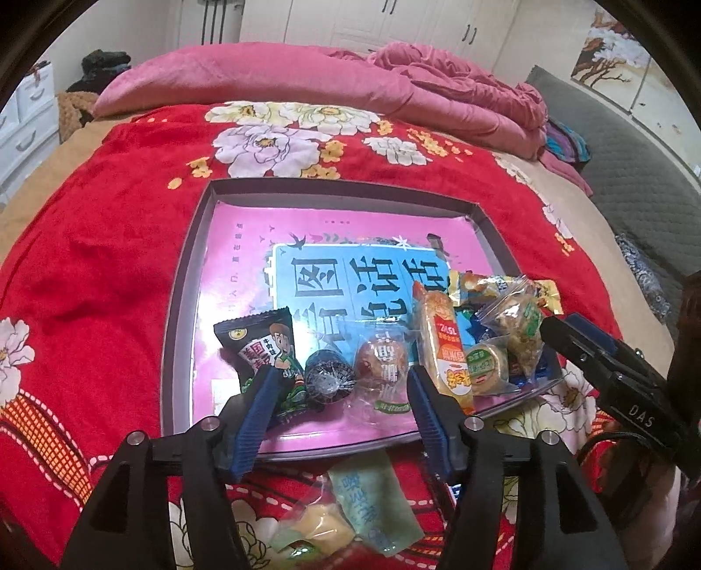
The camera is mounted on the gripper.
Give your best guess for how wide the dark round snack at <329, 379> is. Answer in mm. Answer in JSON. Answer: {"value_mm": 27}
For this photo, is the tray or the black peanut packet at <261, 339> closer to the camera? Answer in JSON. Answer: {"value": "black peanut packet"}
